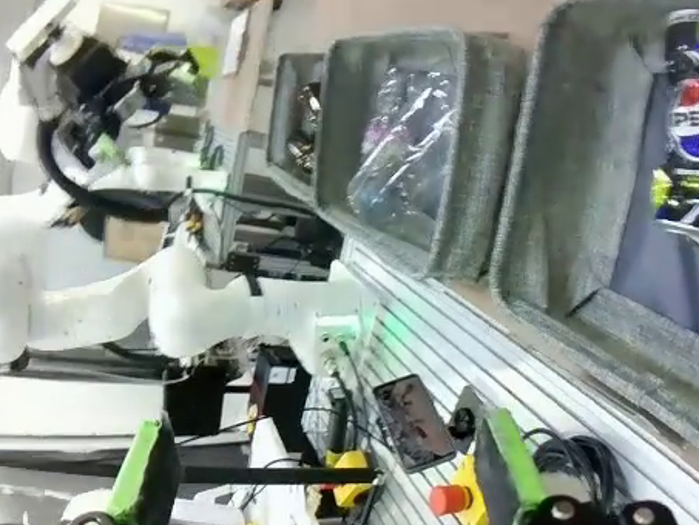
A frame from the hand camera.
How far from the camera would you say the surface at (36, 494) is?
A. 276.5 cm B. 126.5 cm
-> A
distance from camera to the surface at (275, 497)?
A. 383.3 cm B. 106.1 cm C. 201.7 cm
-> B
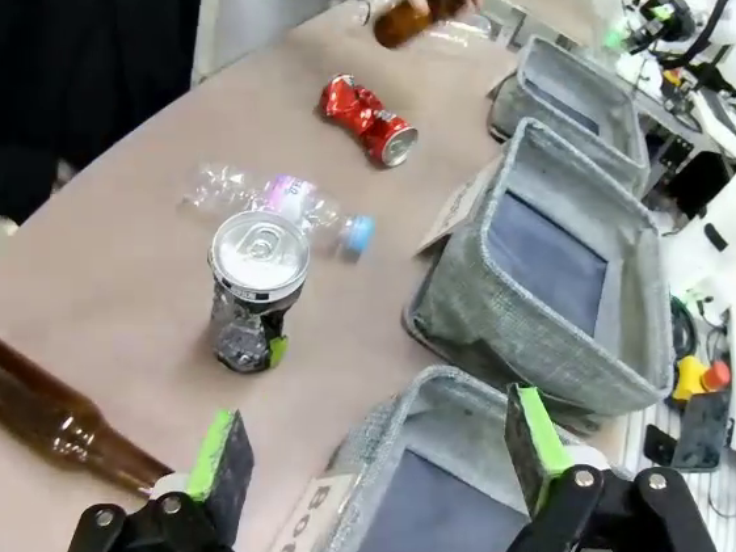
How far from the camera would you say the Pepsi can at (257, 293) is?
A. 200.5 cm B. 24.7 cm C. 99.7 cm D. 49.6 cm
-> B
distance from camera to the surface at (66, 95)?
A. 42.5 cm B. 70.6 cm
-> A
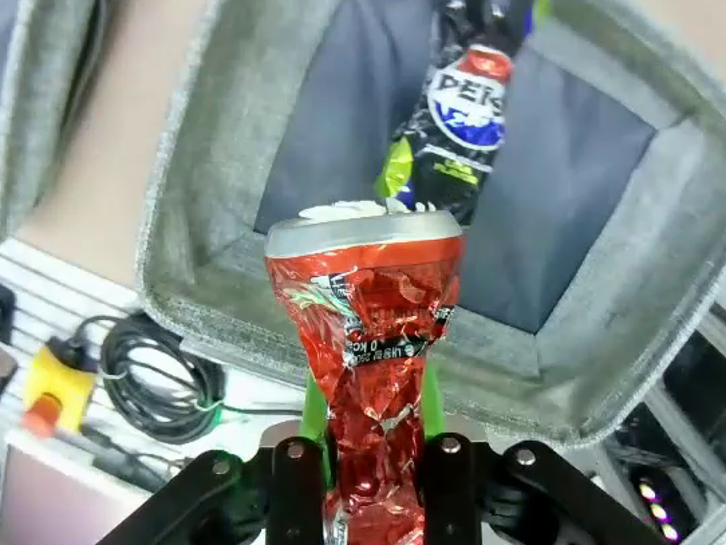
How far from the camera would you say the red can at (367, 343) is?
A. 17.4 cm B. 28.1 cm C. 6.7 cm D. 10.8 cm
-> D
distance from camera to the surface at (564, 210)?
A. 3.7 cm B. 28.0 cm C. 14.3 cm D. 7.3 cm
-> B
